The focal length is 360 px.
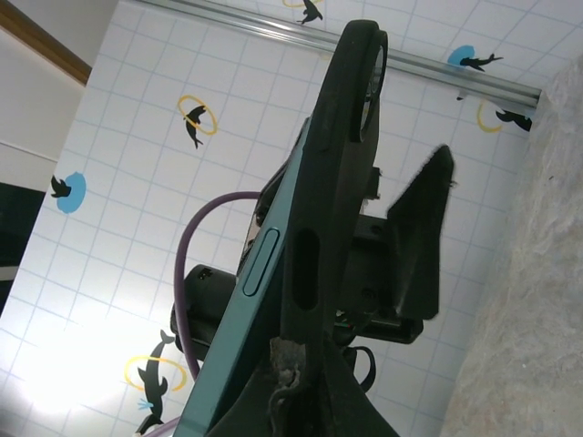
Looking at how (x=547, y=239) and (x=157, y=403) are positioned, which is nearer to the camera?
(x=547, y=239)

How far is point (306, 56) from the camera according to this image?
0.786m

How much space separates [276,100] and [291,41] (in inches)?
5.22

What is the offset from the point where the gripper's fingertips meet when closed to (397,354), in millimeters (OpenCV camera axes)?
(205, 238, 620)

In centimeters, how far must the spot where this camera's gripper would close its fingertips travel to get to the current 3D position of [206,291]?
16.4

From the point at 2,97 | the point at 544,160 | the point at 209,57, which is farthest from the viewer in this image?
the point at 2,97

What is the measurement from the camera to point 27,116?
1850 mm

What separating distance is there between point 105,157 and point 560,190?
86.8cm

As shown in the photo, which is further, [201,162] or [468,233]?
[201,162]

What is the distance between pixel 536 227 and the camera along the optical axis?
1.800ft

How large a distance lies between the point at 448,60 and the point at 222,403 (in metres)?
0.808

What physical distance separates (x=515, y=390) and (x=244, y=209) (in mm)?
558

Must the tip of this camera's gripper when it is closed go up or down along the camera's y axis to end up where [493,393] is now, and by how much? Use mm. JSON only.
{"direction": "down", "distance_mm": 221}

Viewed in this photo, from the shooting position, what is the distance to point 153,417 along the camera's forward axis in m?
0.746

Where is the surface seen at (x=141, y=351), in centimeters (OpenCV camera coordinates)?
(-32.9, 28.5, 76.0)

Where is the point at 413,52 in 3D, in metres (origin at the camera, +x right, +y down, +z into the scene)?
(0.246, -0.348, 0.738)

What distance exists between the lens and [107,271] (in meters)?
0.778

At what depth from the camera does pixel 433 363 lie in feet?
2.323

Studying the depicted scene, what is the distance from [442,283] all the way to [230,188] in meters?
0.483

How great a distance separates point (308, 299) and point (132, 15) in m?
0.963

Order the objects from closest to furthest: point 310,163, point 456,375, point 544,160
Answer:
point 310,163, point 544,160, point 456,375

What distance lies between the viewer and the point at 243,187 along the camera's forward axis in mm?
772

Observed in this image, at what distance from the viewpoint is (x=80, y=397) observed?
2.503 ft

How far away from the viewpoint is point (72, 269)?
78.5 cm

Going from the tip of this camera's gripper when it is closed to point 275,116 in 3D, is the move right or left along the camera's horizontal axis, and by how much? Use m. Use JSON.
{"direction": "left", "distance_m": 0.045}

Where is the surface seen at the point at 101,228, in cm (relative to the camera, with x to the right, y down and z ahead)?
(-42.9, 2.0, 78.6)

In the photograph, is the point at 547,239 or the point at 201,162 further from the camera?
the point at 201,162
